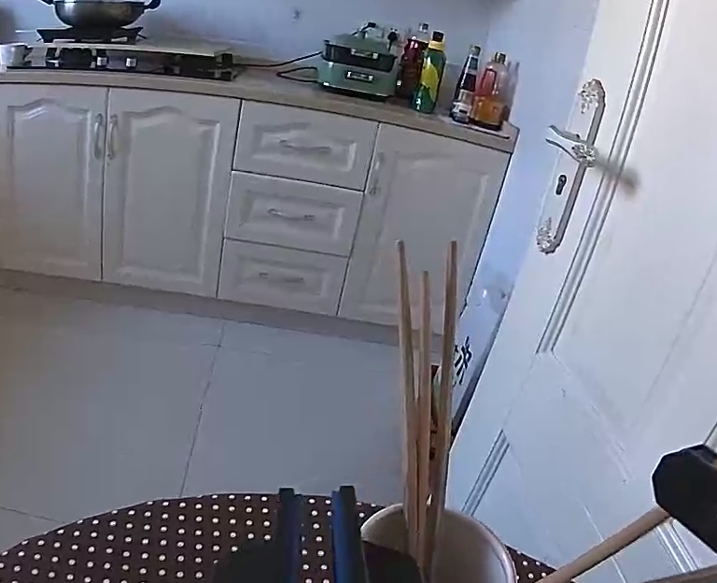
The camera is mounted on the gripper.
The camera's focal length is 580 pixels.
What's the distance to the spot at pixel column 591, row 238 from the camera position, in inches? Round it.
The camera is 27 inches from the spot at pixel column 591, row 238.

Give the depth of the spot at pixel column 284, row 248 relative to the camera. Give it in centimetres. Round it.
The spot at pixel column 284, row 248 sits about 178 centimetres away.

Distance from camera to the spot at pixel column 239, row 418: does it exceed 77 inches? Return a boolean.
False

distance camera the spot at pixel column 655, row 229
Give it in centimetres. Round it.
Depth: 58 centimetres.

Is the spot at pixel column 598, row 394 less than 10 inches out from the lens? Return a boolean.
False

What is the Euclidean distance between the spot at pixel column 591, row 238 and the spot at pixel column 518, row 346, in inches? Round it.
Close to 8 inches.

